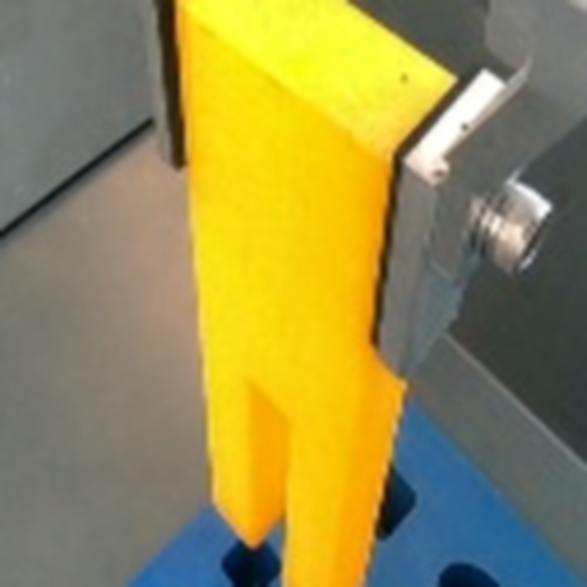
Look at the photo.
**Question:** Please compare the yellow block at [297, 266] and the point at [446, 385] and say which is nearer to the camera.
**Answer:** The yellow block at [297, 266] is the nearer one.

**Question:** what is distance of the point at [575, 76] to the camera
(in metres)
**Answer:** 0.097 m or so.

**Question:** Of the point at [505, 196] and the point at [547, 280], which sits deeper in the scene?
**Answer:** My answer is the point at [547, 280].

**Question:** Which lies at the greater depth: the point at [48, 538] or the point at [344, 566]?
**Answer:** The more distant is the point at [48, 538].

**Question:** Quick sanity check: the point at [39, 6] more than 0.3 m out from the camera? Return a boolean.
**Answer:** True

